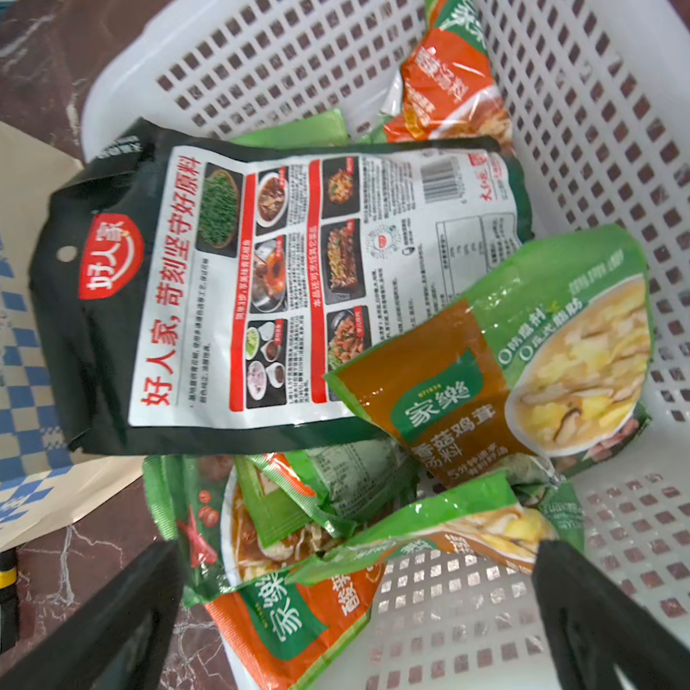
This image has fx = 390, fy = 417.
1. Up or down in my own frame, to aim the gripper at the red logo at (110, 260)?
Up
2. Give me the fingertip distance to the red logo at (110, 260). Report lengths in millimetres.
185 mm
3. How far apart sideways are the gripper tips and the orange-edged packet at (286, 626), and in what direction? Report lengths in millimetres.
Left: 33 mm
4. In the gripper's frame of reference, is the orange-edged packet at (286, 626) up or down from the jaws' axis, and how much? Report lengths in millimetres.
Down: 104 mm
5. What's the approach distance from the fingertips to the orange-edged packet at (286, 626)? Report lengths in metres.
0.04 m
